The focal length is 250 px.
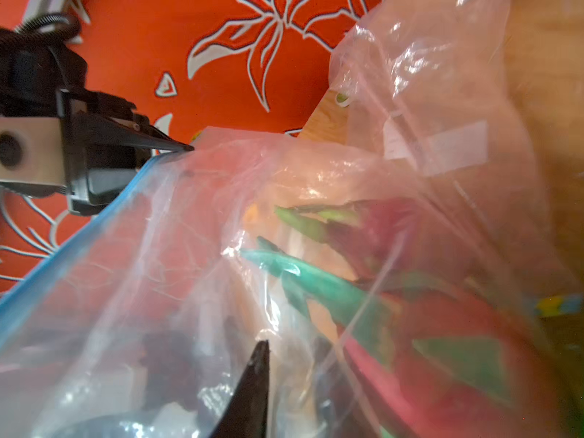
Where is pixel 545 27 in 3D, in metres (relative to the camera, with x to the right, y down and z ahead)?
(0.263, -0.184, 0.248)

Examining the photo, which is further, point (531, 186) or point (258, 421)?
point (531, 186)

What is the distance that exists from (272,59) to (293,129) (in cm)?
14.3

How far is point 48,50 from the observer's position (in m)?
0.228

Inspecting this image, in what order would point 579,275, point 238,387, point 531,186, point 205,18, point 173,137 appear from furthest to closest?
point 173,137 > point 205,18 > point 531,186 > point 579,275 > point 238,387

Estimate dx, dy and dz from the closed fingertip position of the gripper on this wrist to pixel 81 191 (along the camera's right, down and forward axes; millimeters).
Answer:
(-177, -70, 108)

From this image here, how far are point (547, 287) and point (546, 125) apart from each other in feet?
0.451

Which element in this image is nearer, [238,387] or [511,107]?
[238,387]

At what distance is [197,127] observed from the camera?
507 mm

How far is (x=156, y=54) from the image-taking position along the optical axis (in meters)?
0.427

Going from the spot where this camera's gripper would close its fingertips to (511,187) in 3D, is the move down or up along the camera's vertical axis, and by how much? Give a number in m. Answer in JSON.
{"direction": "up", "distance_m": 0.076}

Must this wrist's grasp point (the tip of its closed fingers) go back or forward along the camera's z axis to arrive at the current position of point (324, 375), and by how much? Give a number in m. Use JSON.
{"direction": "forward", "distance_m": 0.081}

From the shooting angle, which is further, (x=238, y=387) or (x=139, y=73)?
(x=139, y=73)

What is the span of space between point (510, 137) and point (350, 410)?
29.2cm

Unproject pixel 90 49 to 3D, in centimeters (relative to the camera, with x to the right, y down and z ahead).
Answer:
(-32.7, -25.6, 39.3)

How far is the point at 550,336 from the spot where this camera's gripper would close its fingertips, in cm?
20.4

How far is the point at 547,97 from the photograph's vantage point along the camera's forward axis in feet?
0.744

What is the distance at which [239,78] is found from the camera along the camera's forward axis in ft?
1.622

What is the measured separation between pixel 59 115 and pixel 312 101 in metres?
0.477

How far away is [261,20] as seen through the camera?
1.515ft

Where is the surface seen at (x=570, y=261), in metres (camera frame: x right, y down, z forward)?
(0.208, 0.030, 0.182)

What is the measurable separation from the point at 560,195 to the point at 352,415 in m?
0.252

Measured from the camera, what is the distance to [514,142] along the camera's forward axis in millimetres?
235

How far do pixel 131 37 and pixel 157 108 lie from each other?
106 millimetres

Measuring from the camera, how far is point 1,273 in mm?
493

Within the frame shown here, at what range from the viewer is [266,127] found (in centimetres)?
56.1

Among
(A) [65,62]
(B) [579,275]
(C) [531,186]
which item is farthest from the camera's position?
(A) [65,62]
